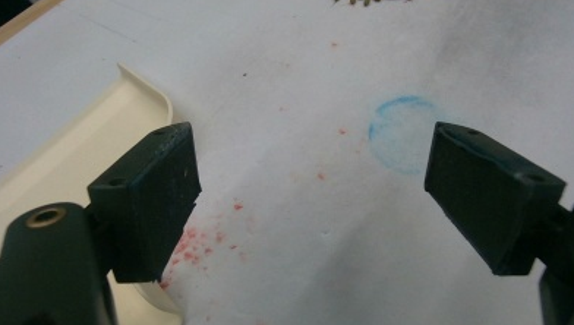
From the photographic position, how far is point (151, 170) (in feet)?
0.264

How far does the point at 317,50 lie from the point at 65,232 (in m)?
0.183

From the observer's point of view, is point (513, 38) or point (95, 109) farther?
point (95, 109)

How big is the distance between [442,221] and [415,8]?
0.150 metres

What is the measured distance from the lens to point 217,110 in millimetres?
206

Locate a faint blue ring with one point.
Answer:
(403, 133)

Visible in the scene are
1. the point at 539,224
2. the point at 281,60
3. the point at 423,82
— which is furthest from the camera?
the point at 281,60

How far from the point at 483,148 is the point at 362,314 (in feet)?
0.274

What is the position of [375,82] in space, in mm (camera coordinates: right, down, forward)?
(53, -47, 187)

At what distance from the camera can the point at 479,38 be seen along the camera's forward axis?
18.5 centimetres

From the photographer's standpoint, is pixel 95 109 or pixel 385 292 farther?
pixel 95 109

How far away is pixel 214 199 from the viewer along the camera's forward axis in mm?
173

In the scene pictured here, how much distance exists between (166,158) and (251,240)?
0.263 feet

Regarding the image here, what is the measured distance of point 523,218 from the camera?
0.069m

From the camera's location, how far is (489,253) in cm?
7.8

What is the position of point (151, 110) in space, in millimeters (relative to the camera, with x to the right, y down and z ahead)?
(-91, -35, 217)

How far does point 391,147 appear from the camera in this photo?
164 mm

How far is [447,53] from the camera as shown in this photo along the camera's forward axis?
185 millimetres
